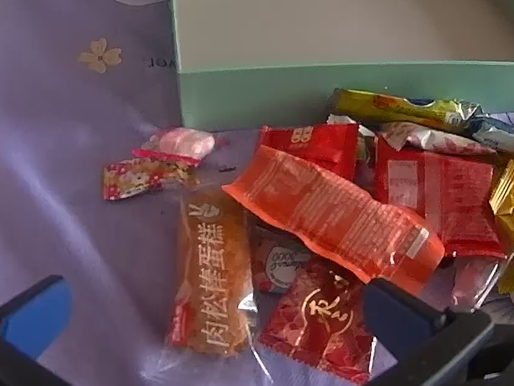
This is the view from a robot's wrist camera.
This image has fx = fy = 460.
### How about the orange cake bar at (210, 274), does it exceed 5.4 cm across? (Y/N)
N.

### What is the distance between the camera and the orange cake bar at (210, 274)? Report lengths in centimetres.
23.7 cm.

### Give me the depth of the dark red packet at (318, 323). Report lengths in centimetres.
22.3 cm.

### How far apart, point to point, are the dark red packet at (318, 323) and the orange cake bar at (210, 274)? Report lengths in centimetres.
6.2 cm.

